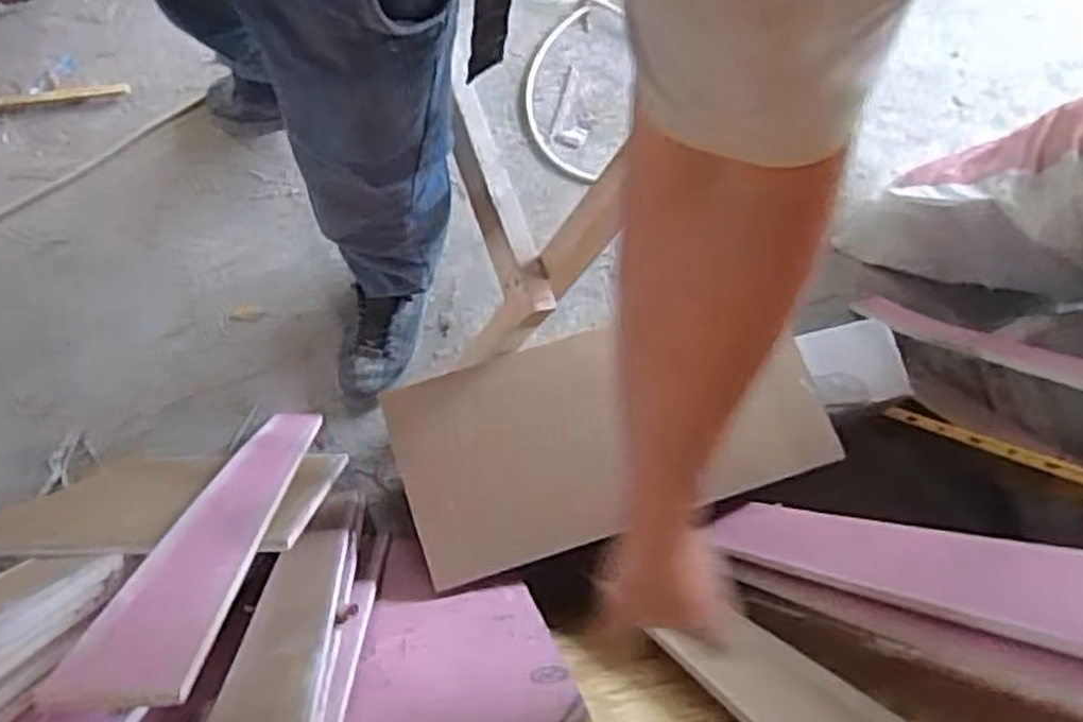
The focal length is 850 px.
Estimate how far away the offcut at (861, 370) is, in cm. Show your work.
Endpoints: (809, 377), (900, 353)
Physical size ≈ 11.1 cm
Apparent size = √((900 - 809)² + (377 - 353)²) = 94 px
Depth = focal length · physical size / apparent size = 850 · 11.1 / 94 = 100.4 cm
